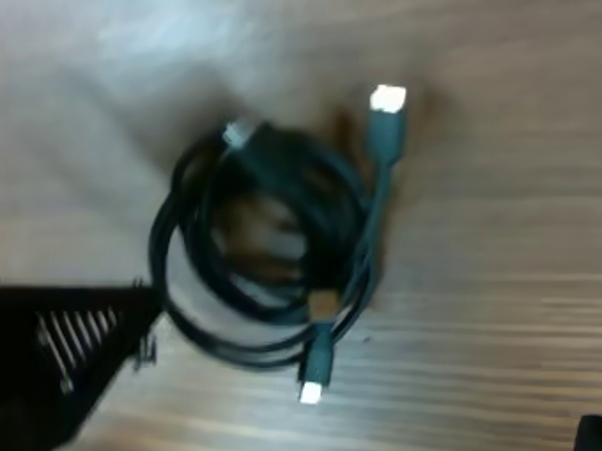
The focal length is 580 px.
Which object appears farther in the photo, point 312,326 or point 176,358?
point 176,358

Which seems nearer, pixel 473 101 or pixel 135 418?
pixel 473 101

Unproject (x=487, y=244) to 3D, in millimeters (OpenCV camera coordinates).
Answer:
(83, 9, 254)

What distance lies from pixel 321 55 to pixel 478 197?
92 mm

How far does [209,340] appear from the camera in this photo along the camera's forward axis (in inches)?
12.29

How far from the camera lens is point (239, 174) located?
0.900 ft

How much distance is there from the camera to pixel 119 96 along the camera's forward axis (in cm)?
29.5

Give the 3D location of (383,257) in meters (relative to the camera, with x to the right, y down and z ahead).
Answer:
(0.040, 0.015, 0.274)

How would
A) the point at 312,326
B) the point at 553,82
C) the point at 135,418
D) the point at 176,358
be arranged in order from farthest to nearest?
1. the point at 135,418
2. the point at 176,358
3. the point at 312,326
4. the point at 553,82

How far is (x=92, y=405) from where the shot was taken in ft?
0.735

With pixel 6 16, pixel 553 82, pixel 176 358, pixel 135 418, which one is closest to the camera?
pixel 553 82

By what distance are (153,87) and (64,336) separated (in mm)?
129

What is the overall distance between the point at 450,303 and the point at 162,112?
170mm

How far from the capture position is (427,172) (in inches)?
9.89

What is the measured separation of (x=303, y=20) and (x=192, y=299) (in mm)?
165

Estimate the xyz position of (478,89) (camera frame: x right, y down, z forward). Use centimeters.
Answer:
(7.2, -5.5, 23.1)

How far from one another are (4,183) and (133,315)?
0.513ft

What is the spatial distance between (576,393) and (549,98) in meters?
0.138

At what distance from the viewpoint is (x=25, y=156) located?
33.3 centimetres

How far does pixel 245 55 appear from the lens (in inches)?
10.33

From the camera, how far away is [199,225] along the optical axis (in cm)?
29.0

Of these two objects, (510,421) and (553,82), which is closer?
(553,82)

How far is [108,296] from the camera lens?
246 millimetres
